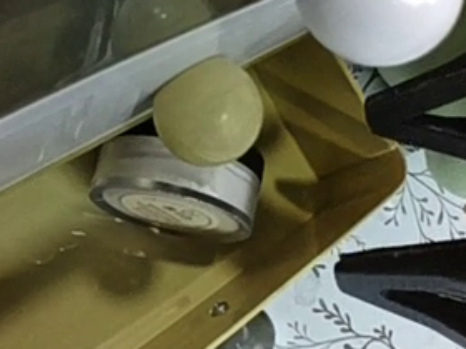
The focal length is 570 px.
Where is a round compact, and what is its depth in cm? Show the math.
Location: (148, 186)
Opposite edges: (99, 162), (255, 201)
Apparent size = √((255 − 99)² + (201 − 162)²) = 161 px
True size ≈ 5.5 cm
Distance from the camera = focal length × true size / apparent size = 570 × 5.5 / 161 = 19.5 cm
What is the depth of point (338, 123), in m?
0.25
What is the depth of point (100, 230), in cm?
22.4
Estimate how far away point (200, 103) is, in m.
0.14
